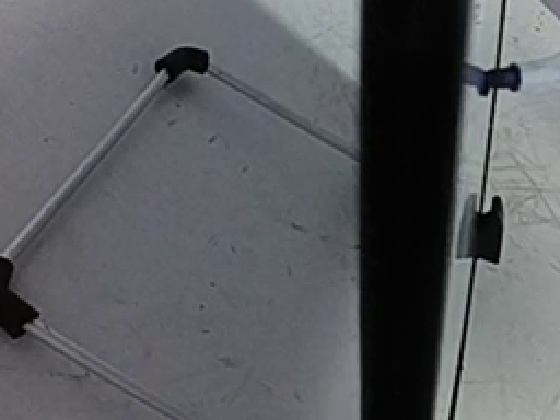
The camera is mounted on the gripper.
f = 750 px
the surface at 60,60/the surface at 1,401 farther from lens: the surface at 60,60
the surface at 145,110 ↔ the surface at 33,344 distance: 119 mm
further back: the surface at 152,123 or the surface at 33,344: the surface at 152,123
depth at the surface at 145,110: 301 mm
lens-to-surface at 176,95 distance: 317 mm
